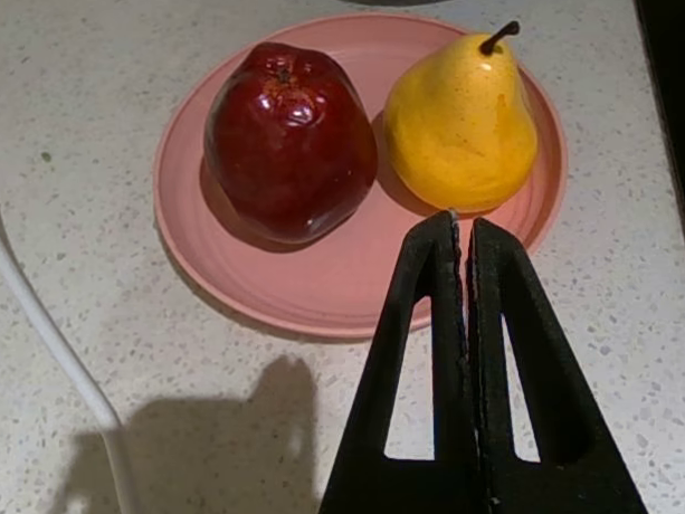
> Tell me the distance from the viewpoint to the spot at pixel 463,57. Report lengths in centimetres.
It's roughly 28.7 centimetres from the lens.
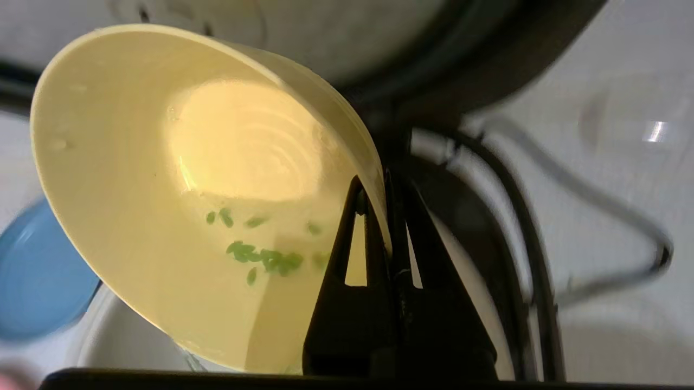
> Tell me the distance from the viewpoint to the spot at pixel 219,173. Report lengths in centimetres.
It's roughly 17.2 centimetres from the lens.
